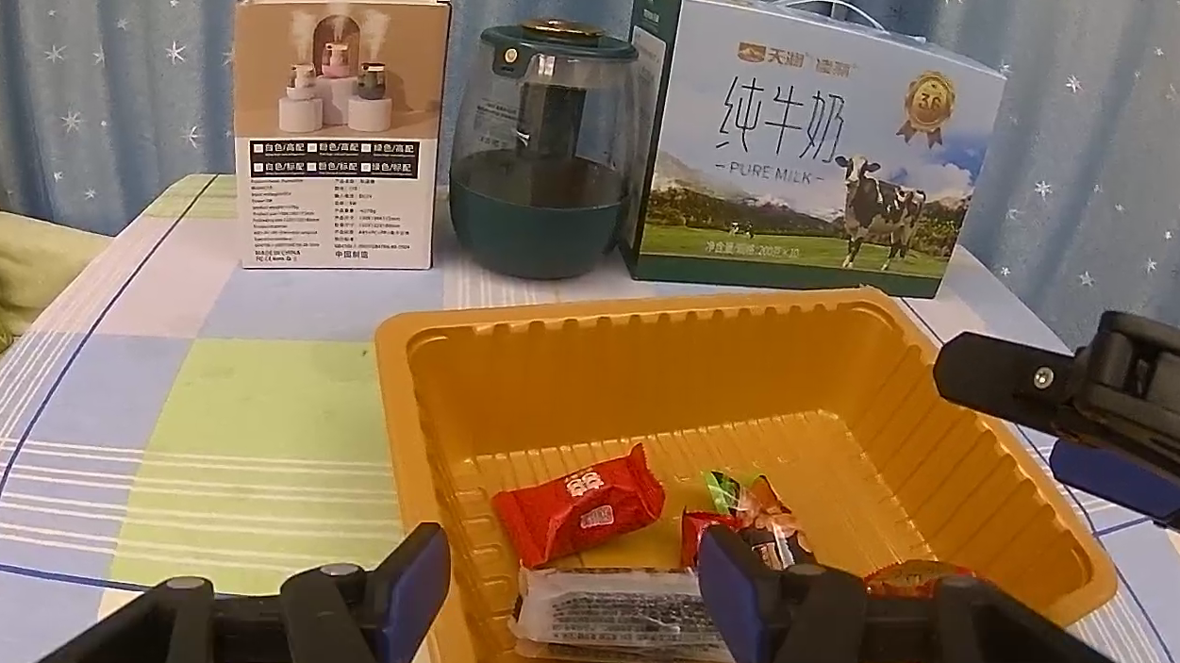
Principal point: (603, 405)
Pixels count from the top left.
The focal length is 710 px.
Estimate the camera-relative 3D coordinates of the red packet. Units: inches. Axes: x right, y down, z forward.

0.0, 2.2, 10.7

Give the position of the dark green humidifier in the camera frame (x right, y down, z forward), in inches.

-0.8, -5.4, 16.9

